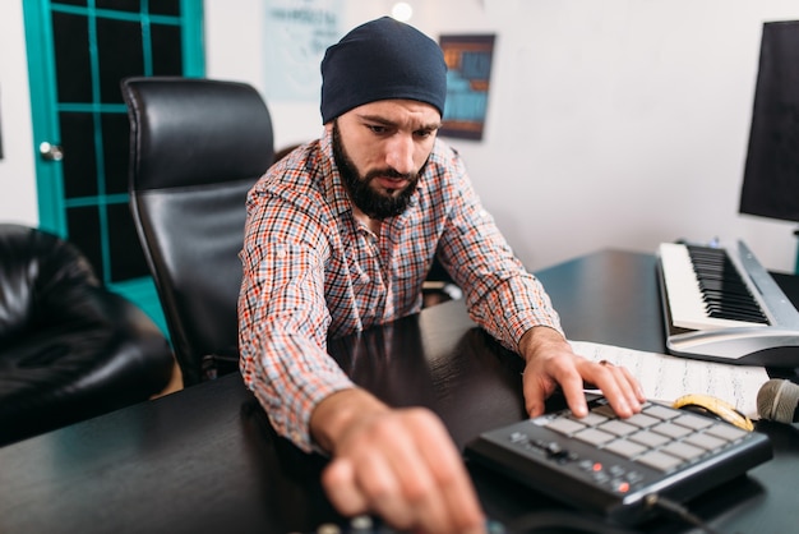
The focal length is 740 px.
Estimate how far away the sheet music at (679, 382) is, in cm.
104.5
